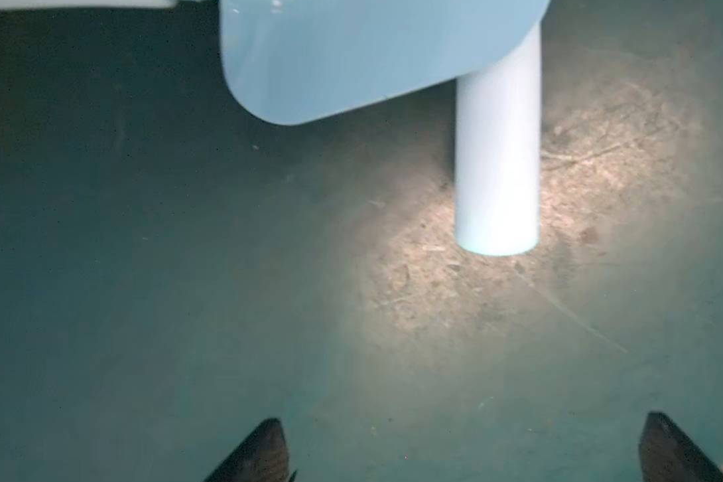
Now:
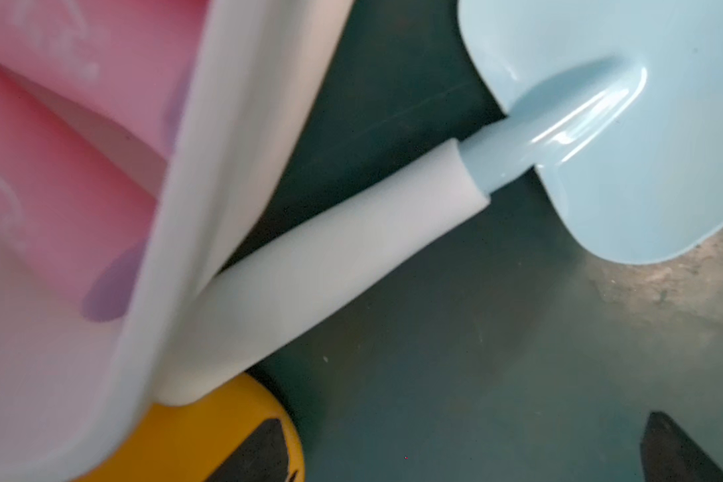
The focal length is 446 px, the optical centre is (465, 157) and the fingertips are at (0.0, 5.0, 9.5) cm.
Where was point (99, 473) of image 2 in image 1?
out of view
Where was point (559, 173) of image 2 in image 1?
[236, 17]
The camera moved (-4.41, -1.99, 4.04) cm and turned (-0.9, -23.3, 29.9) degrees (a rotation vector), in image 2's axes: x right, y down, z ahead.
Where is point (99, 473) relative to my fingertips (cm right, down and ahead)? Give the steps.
Same point in image 1: out of view, so can't triangulate
Depth by eye ≈ 10.1 cm
Right of the camera ≈ -8.3 cm
Down from the camera ≈ 6.7 cm
From the fingertips = (right, down, depth) − fingertips = (-8.3, 6.7, 10.1) − (0.0, 5.0, 9.5) = (-8.3, 1.7, 0.6) cm
If I closed now, would that point be between the fingertips? no
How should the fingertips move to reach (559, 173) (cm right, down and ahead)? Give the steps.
Same point in image 1: (236, 17)
Lens distortion: small
Without the rotation = (236, 17) rotated by (0.9, 23.3, -29.9) degrees = (393, 102)
Disparity in x = 393 − 559 = -166 px
Pixels from centre = 393 − 465 = -72 px
Depth = (focal length × move right − pixels from centre × move ahead) / disparity = (446 × (-4.41) − (-72) × 4.04) / (-166) = (-1966.86 − (-290.88)) / (-166) = -1675.98 / (-166) = 10.1 cm
Right of the camera = (x − centre x) × depth / focal length = (559 − 465) × 10.1 / 446 = 2.1 cm
Down from the camera = (y − centre y) × depth / focal length = (173 − 157) × 10.1 / 446 = 0.4 cm
From the fingertips = (right, down, depth) − fingertips = (2.1, 0.4, 10.1) − (0.0, 5.0, 9.5) = (2.1, -4.6, 0.6) cm
If I closed now, would that point be between the fingertips? no
